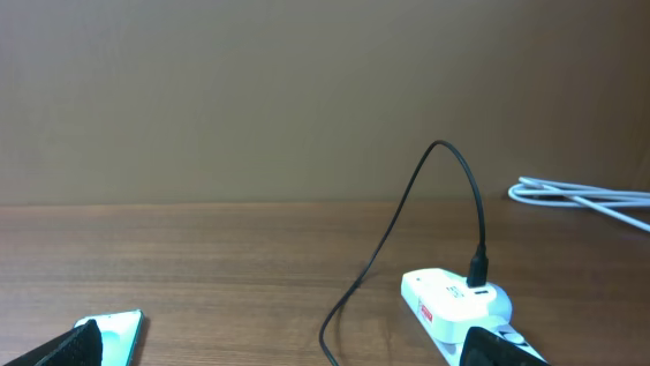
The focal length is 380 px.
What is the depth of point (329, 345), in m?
0.339
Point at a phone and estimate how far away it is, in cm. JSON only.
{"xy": [120, 345], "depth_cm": 34.0}
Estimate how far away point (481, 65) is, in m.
0.522
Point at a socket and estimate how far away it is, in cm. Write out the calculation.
Pixel: (447, 297)
Edges: (434, 344), (507, 294)
Span in pixels = sqrt((507 - 434)**2 + (344 - 294)**2) = 88 px
True span ~ 7.2 cm
Distance = focal length * true span / span in pixels = 380 * 7.2 / 88 = 31.1 cm
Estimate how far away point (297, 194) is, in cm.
63.5
